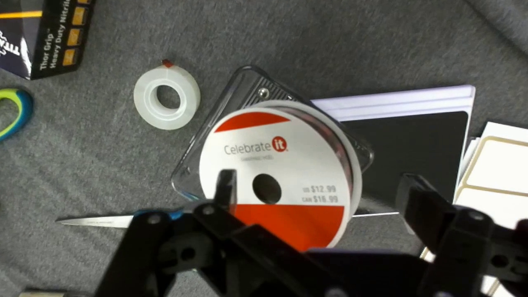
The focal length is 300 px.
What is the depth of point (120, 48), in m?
0.267
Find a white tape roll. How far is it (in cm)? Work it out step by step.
Position in the image: (167, 119)
Edges: (137, 81), (195, 111)
Apparent span = sqrt((195 - 137)**2 + (111 - 81)**2) = 65 px
True span ~ 5.5 cm
Depth = focal length * true span / apparent span = 300 * 5.5 / 65 = 25.4 cm
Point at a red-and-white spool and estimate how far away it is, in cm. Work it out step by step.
Position in the image: (277, 140)
Edges: (211, 131), (357, 205)
Apparent span = sqrt((357 - 211)**2 + (205 - 131)**2) = 164 px
True span ~ 10.0 cm
Depth = focal length * true span / apparent span = 300 * 10.0 / 164 = 18.3 cm
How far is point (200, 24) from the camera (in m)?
0.259
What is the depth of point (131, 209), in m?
0.336
